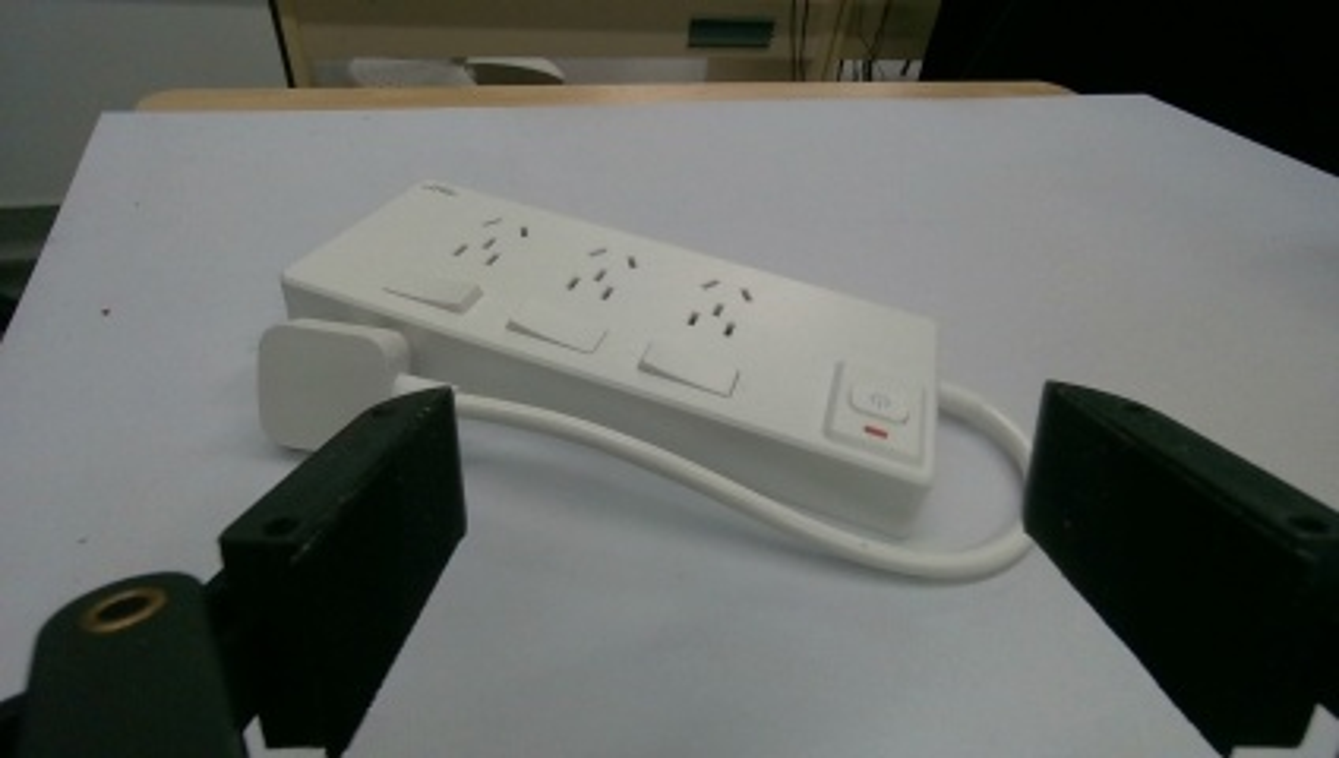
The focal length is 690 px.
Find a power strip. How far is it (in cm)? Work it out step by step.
Position in the image: (560, 314)
Endpoints: (318, 251), (932, 436)
Size in pixels = sqrt((932 - 318)**2 + (436 - 251)**2) = 641 px
Actual size ~ 21.0 cm
Depth = focal length * actual size / size in pixels = 690 * 21.0 / 641 = 22.6 cm
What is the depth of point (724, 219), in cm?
34.2
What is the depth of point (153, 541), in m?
0.172
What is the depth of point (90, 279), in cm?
24.6
